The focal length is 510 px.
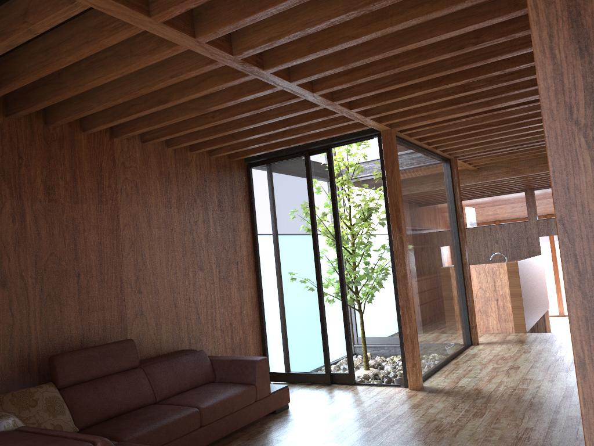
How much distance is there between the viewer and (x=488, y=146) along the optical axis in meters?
6.00

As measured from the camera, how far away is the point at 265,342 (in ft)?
17.4

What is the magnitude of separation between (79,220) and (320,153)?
91.8 inches

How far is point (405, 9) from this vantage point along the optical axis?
8.22ft

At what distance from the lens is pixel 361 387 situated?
471 centimetres

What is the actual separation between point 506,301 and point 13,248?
584cm

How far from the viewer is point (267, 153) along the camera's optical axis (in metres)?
5.30

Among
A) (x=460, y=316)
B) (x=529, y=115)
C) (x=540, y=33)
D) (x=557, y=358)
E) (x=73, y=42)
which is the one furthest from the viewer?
(x=460, y=316)

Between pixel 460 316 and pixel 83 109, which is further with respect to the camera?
pixel 460 316

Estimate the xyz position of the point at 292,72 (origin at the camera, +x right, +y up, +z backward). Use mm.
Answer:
(-83, 945, -3178)

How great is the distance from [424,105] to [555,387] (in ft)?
8.13

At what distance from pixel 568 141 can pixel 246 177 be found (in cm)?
507

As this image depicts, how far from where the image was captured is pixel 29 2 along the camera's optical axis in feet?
7.26

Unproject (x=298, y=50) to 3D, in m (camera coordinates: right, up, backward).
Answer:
(-0.04, 0.96, -2.82)

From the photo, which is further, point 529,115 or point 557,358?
point 557,358

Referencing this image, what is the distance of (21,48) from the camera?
274cm

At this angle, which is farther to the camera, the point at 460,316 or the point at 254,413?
the point at 460,316

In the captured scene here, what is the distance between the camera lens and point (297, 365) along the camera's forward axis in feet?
16.8

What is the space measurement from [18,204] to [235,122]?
5.48ft

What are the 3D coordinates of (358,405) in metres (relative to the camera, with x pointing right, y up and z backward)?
(0.43, -1.44, -4.14)

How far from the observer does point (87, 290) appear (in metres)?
3.68

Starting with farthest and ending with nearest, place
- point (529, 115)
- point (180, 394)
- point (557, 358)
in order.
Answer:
point (557, 358) > point (529, 115) > point (180, 394)

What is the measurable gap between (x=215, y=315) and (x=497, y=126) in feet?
10.5
